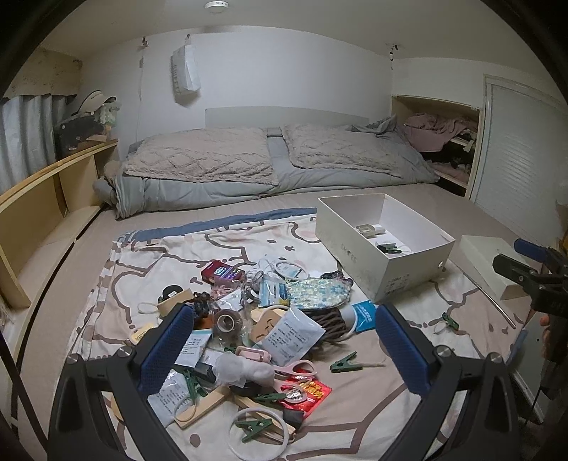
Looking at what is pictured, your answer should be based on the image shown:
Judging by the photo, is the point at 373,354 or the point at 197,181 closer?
the point at 373,354

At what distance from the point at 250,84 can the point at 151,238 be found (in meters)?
1.035

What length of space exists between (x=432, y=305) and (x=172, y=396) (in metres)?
0.531

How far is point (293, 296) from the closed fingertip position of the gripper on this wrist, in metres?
0.255

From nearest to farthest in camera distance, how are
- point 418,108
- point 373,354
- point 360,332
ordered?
point 373,354 → point 360,332 → point 418,108

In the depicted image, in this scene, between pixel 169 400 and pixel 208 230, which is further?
pixel 208 230

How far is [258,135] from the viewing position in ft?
3.482

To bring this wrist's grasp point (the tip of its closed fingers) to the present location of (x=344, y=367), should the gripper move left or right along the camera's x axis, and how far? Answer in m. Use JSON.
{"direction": "right", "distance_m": 0.098}

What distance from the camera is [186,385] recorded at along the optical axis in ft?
0.814

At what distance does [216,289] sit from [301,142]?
3.006 ft

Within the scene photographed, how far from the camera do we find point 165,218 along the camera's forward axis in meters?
0.752

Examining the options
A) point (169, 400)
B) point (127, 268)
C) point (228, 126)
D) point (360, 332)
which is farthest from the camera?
point (228, 126)

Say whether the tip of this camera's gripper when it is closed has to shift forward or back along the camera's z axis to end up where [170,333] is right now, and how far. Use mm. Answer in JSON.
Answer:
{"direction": "back", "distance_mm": 47}

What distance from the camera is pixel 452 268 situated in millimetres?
488

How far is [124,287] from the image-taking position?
1.329 feet

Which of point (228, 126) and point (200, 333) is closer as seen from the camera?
point (200, 333)

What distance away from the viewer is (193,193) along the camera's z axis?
83.0cm

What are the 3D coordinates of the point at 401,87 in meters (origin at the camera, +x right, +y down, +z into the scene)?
(0.919, -1.195, 1.169)

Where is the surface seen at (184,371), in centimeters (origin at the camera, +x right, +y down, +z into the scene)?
(-14.4, 19.1, 26.1)

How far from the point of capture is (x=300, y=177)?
1.005 m

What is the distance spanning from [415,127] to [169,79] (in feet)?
5.457

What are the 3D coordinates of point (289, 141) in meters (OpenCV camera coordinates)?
(0.042, -0.559, 1.112)

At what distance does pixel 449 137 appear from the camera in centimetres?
99.1

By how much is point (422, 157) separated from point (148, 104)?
73.51 inches

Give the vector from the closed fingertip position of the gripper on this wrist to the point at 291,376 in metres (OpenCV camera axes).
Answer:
(0.015, 0.161, 0.148)

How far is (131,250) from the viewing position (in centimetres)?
51.0

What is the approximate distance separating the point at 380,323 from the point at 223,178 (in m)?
0.902
